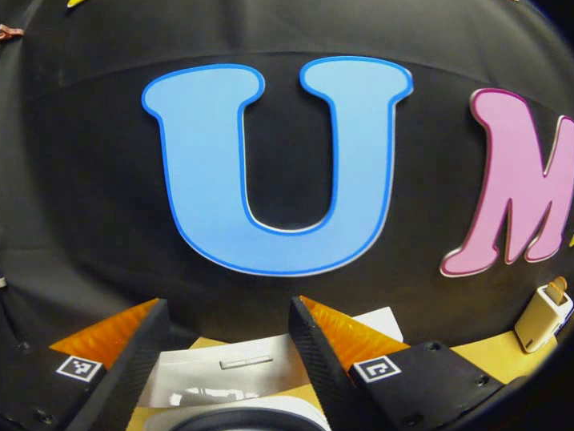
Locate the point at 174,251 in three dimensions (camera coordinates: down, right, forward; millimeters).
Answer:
(66, -170, 360)

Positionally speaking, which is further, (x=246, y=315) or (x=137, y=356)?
(x=246, y=315)

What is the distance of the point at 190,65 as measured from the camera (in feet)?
0.845

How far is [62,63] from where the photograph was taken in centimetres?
24.9

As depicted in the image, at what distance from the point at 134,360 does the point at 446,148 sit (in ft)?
1.185

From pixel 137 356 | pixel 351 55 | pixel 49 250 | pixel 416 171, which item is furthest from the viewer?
pixel 49 250

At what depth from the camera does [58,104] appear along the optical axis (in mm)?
279

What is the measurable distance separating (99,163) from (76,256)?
0.833ft

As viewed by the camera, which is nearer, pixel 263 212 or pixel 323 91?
pixel 323 91

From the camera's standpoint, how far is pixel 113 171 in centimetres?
31.8

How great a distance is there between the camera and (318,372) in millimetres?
94

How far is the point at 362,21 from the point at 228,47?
17.8cm

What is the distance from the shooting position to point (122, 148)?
0.304m

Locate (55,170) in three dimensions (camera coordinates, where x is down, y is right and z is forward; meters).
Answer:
(-0.089, -0.426, 0.325)

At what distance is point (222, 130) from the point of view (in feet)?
0.939

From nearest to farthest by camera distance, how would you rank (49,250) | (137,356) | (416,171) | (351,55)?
1. (137,356)
2. (351,55)
3. (416,171)
4. (49,250)

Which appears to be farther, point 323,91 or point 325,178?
point 325,178

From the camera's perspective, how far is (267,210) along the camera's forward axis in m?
0.319

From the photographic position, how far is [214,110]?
277mm

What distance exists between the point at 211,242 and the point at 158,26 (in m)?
0.374

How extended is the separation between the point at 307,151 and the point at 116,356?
0.917 feet

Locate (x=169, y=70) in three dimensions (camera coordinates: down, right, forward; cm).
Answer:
(-22.0, -14.6, 26.0)

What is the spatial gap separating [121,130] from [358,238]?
37.1 centimetres
